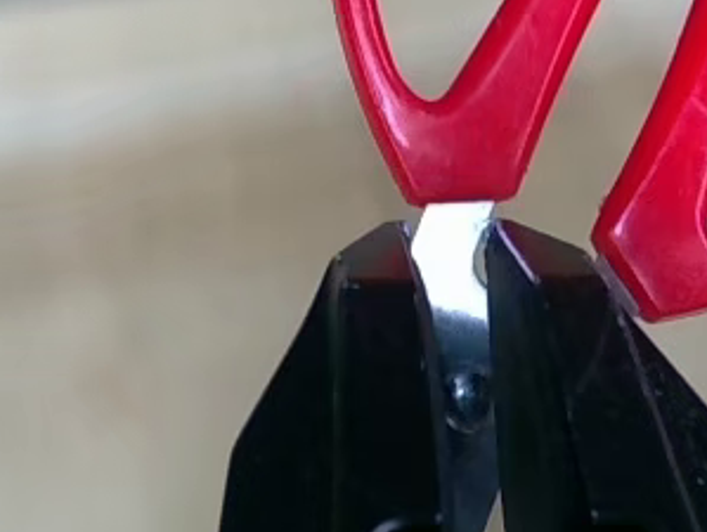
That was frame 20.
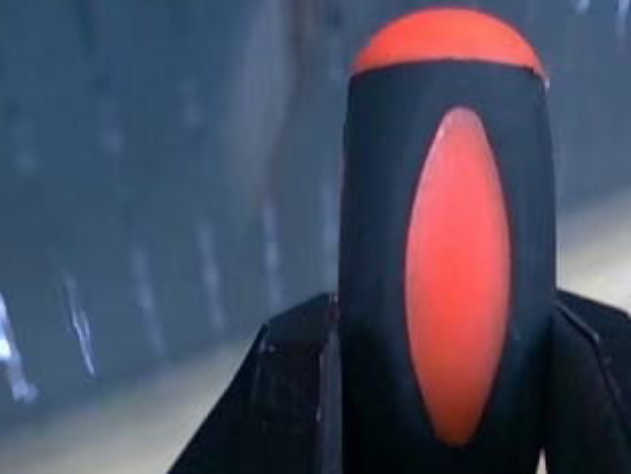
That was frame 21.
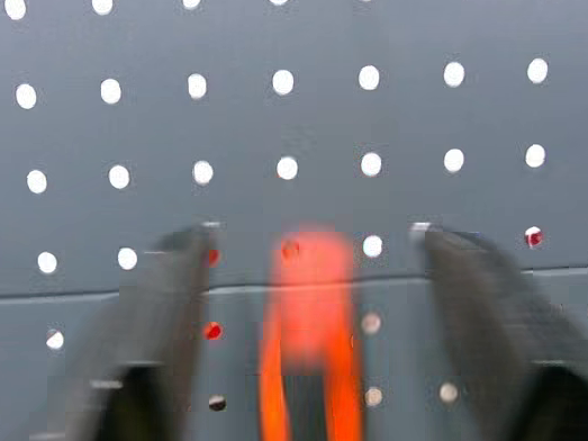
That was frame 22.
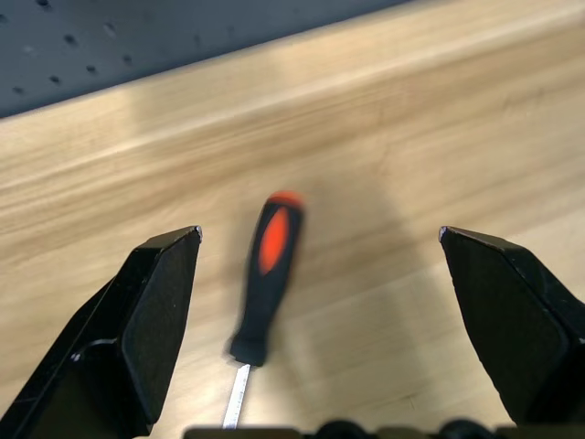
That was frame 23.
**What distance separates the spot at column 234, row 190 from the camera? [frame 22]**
0.144m.

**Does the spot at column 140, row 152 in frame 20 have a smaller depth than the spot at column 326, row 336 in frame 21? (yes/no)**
No.

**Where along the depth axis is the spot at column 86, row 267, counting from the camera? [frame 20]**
0.210m.

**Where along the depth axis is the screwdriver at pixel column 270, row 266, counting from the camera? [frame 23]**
0.185m.

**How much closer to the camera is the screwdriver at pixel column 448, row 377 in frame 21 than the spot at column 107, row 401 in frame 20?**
0.113m.

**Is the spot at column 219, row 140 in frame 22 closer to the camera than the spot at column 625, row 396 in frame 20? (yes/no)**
No.

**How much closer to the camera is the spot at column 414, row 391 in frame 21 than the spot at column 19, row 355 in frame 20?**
0.116m.

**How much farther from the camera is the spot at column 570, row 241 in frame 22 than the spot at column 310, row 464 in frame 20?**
0.084m.

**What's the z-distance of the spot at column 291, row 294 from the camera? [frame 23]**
0.191m.

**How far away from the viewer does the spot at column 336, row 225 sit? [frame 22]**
0.147m.

